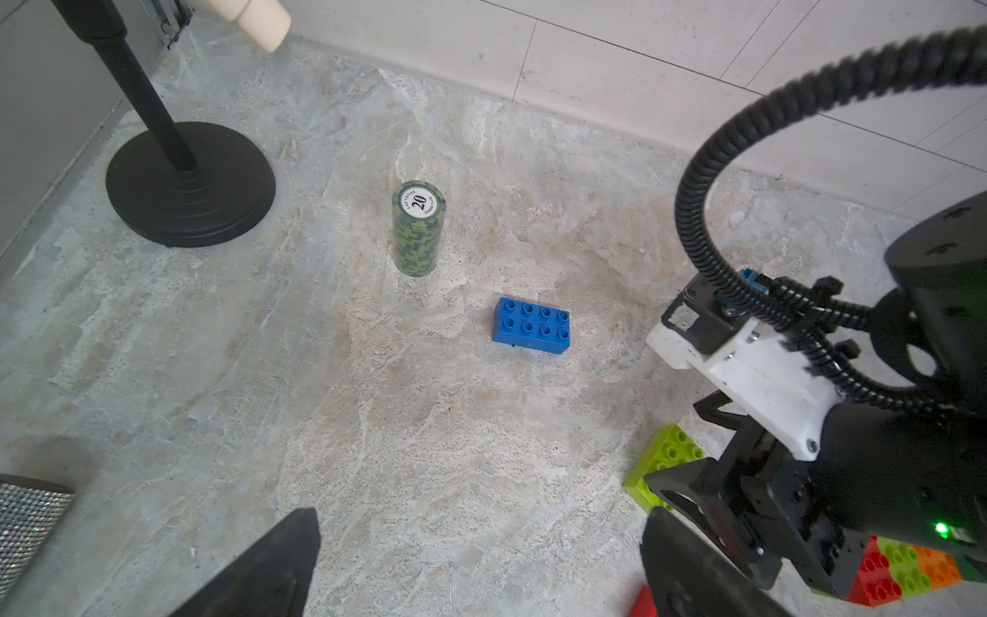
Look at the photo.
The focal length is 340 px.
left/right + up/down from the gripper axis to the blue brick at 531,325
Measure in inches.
right by 1.7 inches, down by 1.6 inches

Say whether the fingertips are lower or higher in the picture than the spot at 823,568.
higher

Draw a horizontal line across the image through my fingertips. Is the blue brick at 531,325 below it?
no

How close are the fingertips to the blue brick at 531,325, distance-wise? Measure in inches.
7.7 inches

